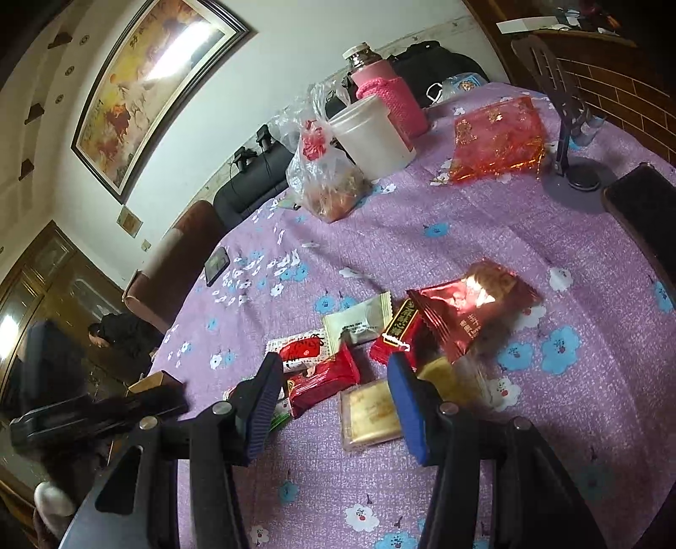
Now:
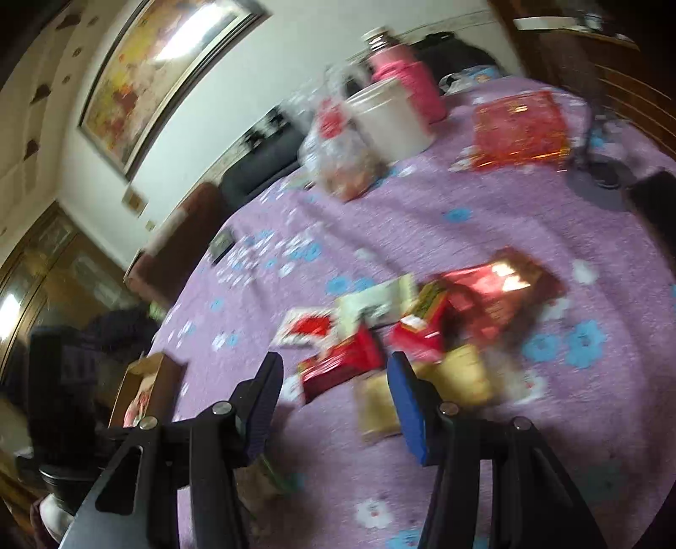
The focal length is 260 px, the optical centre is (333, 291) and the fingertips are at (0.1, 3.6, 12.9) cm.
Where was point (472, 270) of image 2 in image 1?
[448, 285]
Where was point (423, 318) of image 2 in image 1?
[402, 332]
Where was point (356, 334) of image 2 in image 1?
[340, 350]
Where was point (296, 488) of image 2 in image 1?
[289, 497]
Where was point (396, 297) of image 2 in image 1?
[377, 314]
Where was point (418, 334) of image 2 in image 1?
[398, 348]
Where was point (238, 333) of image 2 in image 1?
[233, 352]
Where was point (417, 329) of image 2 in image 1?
[397, 343]
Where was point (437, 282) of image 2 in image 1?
[415, 298]
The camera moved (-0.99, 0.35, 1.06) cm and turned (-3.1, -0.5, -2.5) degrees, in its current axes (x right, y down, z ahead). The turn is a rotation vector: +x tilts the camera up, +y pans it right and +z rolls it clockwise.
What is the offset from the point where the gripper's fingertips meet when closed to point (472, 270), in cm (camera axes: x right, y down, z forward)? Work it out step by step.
Match in image 1: (448, 285)
Lens distortion: too large to triangulate
Depth by eye: about 12.2 cm
Right of the camera: about 7.3 cm
Down from the camera: about -1.1 cm
Offset = (right, down, depth) - fingertips = (7.3, -1.1, 12.2) - (0.1, 3.6, 12.9) = (7.2, -4.7, -0.7) cm
Is that point where the fingertips would close? no
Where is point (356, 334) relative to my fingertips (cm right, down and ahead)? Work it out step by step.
Match in image 1: (340, 350)
Lens distortion: small
Without the rotation = (340, 350) rotated by (3.1, 0.5, 2.5) degrees = (340, 336)
Disparity in x = 340 - 356 = -16 px
Pixels from centre = 340 - 333 = 7 px
Depth = (focal length * move right - pixels from centre * move ahead) / disparity = (260 * (-0.99) - 7 * 1.06) / (-16) = (-257.4 - 7.42) / (-16) = -264.82 / (-16) = 16.6 cm
Right of the camera = (x - centre x) * depth / focal length = (356 - 333) * 16.6 / 260 = 1.5 cm
Down from the camera = (y - centre y) * depth / focal length = (334 - 291) * 16.6 / 260 = 2.7 cm
Offset = (right, down, depth) - fingertips = (1.5, 2.7, 16.6) - (0.1, 3.6, 12.9) = (1.4, -0.9, 3.7) cm
Is that point where the fingertips would close? no
